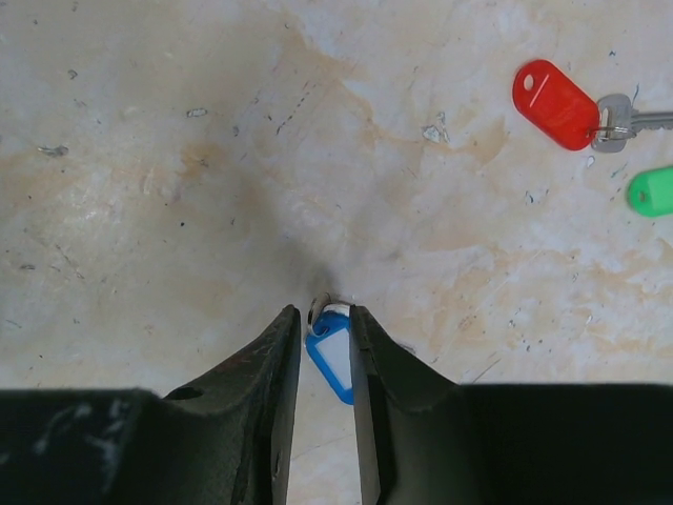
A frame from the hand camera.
If I'm looking through this camera, how far away is the blue key at (331, 358), in cm? It's about 16.9 centimeters away.
Which one is closer up, the green key at (652, 192) or the red key at (555, 103)? The red key, I think.
i need the depth for point (645, 287)
In cm, please. I'd estimate 22.4 centimeters.
